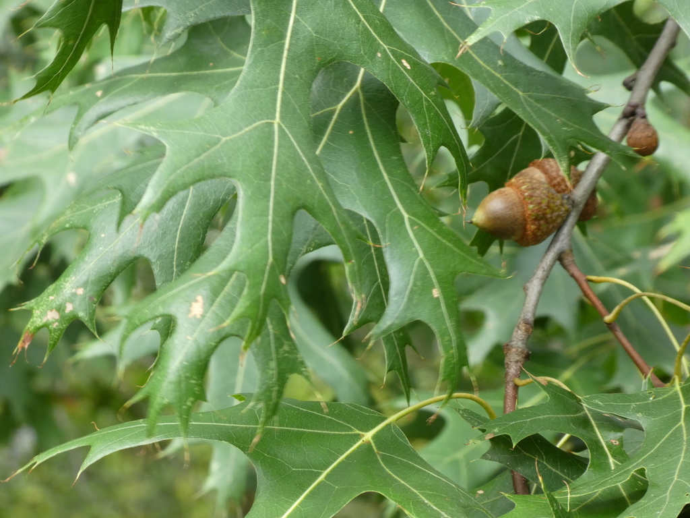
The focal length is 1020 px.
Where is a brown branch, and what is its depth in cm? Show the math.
Location: (573, 218)
Endpoints: (514, 487), (669, 18)
Apparent span = sqrt((669 - 514)**2 + (487 - 18)**2) = 494 px
Physical span ~ 11.2 cm
Distance from the camera = focal length * physical span / apparent span = 1020 * 11.2 / 494 = 23.1 cm
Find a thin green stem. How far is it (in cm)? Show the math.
Location: (430, 402)
Endpoints: (367, 432), (484, 400)
Apparent span = sqrt((484 - 367)**2 + (432 - 400)**2) = 121 px
Physical span ~ 2.6 cm
Distance from the camera = focal length * physical span / apparent span = 1020 * 2.6 / 121 = 21.9 cm
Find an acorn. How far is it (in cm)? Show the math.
Location: (530, 204)
Endpoints: (477, 226), (581, 173)
Apparent span = sqrt((581 - 477)**2 + (226 - 173)**2) = 117 px
Physical span ~ 2.6 cm
Distance from the camera = focal length * physical span / apparent span = 1020 * 2.6 / 117 = 22.7 cm
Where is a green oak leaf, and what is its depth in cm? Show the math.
Location: (394, 210)
Endpoints: (333, 67), (457, 379)
Apparent span = sqrt((457 - 333)**2 + (379 - 67)**2) = 336 px
Physical span ~ 6.7 cm
Distance from the camera = focal length * physical span / apparent span = 1020 * 6.7 / 336 = 20.3 cm
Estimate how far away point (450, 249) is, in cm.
20.0
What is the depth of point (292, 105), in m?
0.20
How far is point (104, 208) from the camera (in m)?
0.23
